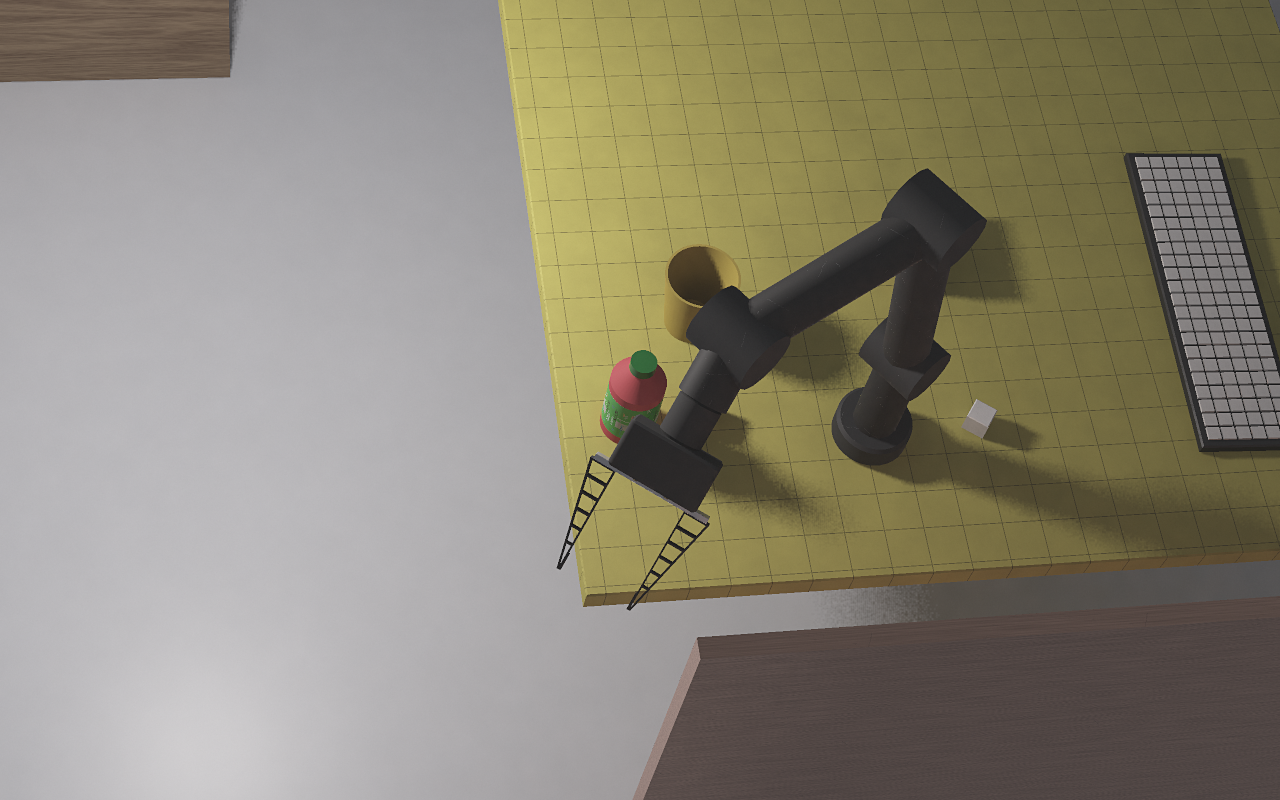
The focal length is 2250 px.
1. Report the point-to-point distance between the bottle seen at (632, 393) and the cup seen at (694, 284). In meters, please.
0.2 m
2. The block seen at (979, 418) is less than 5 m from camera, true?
Yes
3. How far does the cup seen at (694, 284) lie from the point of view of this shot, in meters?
2.7 m
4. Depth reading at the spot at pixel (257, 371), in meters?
3.3 m
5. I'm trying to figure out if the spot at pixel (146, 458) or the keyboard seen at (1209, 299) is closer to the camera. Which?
The keyboard seen at (1209, 299)
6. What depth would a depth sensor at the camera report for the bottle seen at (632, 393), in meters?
2.5 m
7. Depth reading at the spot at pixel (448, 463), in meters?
3.3 m
